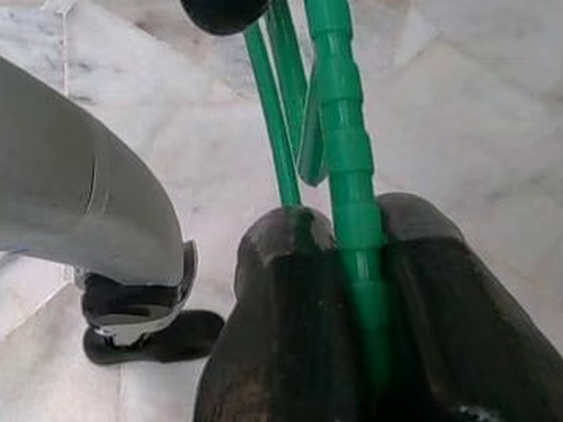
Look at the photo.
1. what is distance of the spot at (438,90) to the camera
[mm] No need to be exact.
1057 mm.
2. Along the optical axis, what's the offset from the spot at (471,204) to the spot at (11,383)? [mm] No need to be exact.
-158 mm.
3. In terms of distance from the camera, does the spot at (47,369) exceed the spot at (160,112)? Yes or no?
No.
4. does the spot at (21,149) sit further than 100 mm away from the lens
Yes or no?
Yes.
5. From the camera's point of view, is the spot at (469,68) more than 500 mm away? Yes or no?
Yes.
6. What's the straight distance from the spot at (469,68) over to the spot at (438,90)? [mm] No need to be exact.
75 mm.
